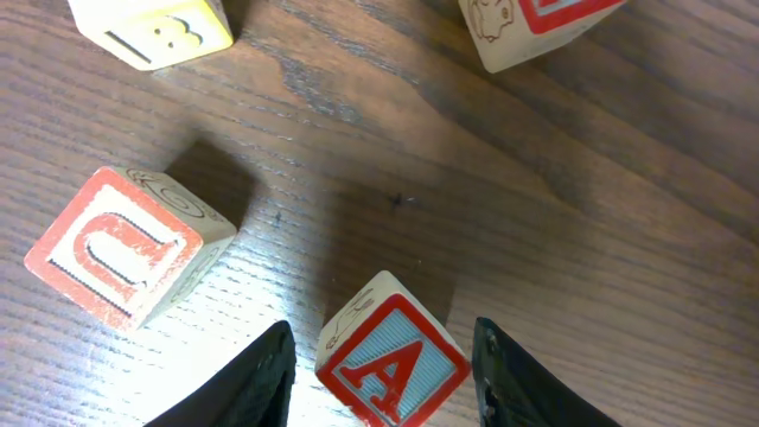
Query: What's the left-right and up-down distance between where the gripper is pointing and the red-faced block near [391, 359]?
Result: 0.004 m right, 0.003 m down
